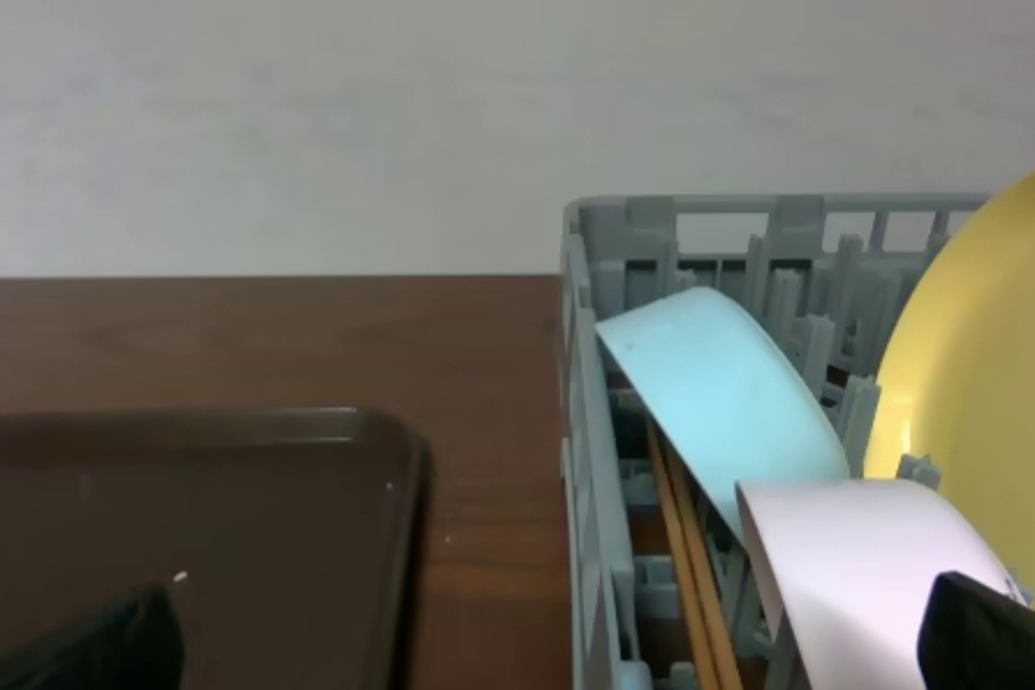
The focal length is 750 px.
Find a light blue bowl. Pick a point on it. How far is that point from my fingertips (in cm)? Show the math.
Where the fingertips would meet: pixel (533, 645), depth: about 9.5 cm
Light blue bowl: pixel (735, 408), depth: about 24.7 cm
Forward = object depth - fingertip depth = 24.7 - 9.5 = 15.2 cm
Right of the fingertips: about 6.6 cm
Down from the fingertips: about -2.2 cm
Total distance = sqrt(forward^2 + right^2 + down^2) = sqrt(15.2^2 + 6.6^2 + (-2.2)^2) = 16.7 cm
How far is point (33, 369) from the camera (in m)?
0.491
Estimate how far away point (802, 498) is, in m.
0.181
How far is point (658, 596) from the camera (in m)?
0.299
